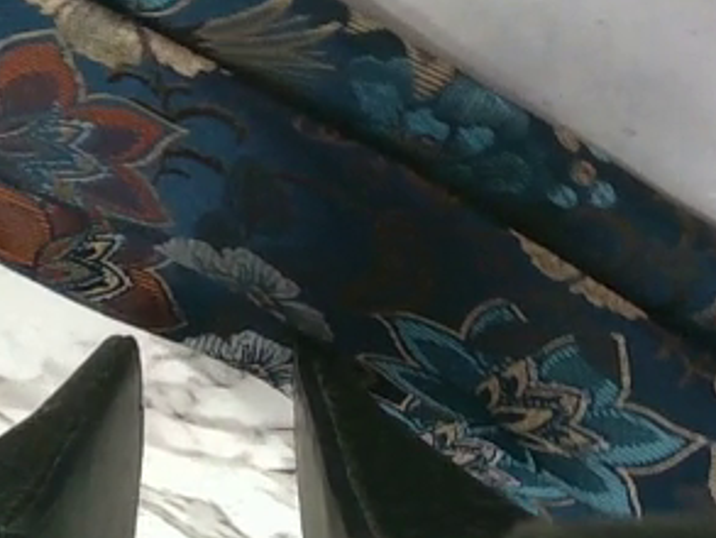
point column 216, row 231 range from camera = 11.4 cm.
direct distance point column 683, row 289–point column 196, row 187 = 5.8 cm.
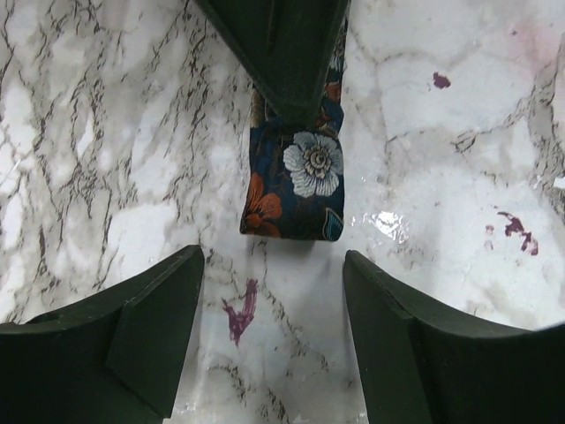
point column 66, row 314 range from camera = 7.7 cm.
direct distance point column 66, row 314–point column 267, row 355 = 9.1 cm.
